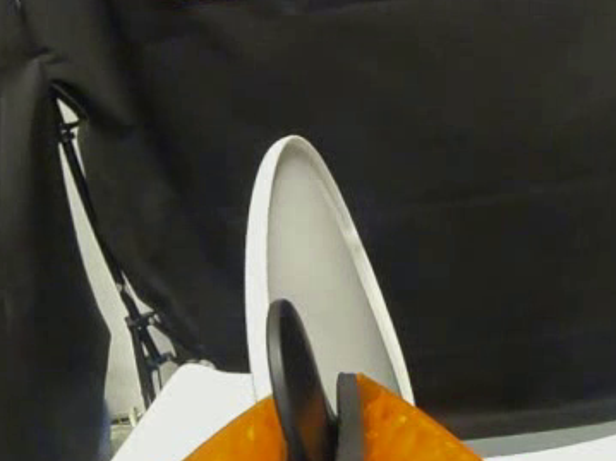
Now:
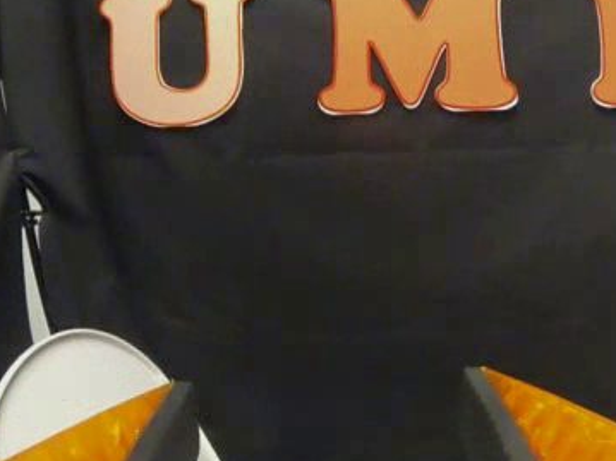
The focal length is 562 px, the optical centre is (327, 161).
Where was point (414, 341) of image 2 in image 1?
[524, 205]
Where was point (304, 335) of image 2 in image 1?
[402, 213]
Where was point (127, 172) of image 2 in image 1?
[173, 56]
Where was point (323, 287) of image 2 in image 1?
[418, 153]
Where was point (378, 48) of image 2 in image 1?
out of view
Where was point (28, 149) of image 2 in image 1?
[53, 54]
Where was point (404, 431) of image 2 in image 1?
[520, 312]
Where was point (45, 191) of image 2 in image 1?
[79, 98]
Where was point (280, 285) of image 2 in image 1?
[369, 158]
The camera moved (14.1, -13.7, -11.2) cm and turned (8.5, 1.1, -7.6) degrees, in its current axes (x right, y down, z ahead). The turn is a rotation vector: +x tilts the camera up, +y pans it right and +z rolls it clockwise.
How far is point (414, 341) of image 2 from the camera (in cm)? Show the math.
In image 1: (524, 205)
Lens distortion: too large to triangulate
Depth by eye ≈ 107.6 cm
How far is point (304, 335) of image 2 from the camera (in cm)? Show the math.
In image 1: (402, 213)
Lens distortion: too large to triangulate
Depth by eye ≈ 111.4 cm
